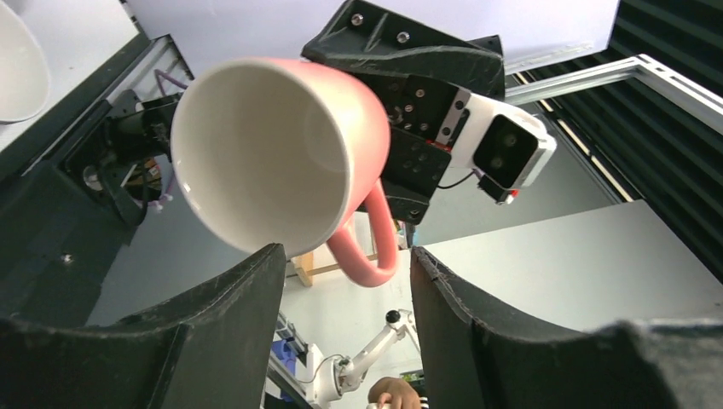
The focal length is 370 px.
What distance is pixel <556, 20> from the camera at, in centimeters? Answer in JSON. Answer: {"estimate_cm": 78}
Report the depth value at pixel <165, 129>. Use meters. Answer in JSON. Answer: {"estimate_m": 0.45}
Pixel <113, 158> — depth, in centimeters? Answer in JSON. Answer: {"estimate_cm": 48}
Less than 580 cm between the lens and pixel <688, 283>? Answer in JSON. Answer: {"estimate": true}
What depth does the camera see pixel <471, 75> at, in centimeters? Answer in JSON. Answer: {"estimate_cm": 22}
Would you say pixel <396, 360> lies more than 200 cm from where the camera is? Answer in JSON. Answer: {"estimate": true}
